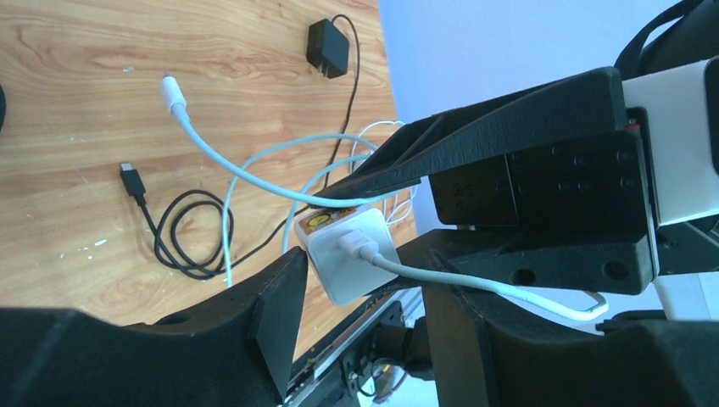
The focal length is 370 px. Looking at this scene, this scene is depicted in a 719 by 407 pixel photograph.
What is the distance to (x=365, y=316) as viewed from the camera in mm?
603

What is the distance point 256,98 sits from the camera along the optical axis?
1.446 feet

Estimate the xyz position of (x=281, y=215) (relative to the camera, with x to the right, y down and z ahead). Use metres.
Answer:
(-0.107, 0.011, 0.462)

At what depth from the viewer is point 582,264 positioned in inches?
5.50

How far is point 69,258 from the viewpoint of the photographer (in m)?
0.27

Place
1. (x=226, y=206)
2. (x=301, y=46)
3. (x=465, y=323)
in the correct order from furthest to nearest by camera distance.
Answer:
1. (x=301, y=46)
2. (x=226, y=206)
3. (x=465, y=323)

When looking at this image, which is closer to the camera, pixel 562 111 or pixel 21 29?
pixel 562 111

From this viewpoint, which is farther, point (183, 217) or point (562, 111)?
point (183, 217)

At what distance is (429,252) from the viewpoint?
138 millimetres

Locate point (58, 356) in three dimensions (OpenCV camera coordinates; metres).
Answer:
(-0.028, 0.014, 0.033)

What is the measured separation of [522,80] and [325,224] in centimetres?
69.0

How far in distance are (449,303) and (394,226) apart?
24.55 inches

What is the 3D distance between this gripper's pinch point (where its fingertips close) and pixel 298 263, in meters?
0.03

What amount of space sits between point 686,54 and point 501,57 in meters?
0.60

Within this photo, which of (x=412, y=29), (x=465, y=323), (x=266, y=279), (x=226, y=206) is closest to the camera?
(x=465, y=323)

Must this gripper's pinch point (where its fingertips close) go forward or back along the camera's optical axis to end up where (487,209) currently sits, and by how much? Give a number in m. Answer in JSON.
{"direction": "forward", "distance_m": 0.033}

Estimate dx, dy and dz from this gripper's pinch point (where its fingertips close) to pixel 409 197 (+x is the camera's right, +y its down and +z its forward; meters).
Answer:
(0.093, -0.040, 0.635)

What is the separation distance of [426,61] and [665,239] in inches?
27.86

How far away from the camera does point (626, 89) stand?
0.447 feet

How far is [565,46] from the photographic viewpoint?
2.142 ft

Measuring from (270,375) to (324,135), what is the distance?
476mm

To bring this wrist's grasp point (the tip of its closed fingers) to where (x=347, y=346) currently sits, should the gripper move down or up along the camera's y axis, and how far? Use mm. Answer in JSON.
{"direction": "down", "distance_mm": 191}

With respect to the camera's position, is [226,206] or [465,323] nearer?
[465,323]

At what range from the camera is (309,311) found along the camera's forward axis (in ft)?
1.62

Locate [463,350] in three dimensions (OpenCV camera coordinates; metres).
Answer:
(0.022, 0.032, 0.081)

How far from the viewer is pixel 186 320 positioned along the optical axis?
72 mm

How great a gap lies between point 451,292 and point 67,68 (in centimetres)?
33.9
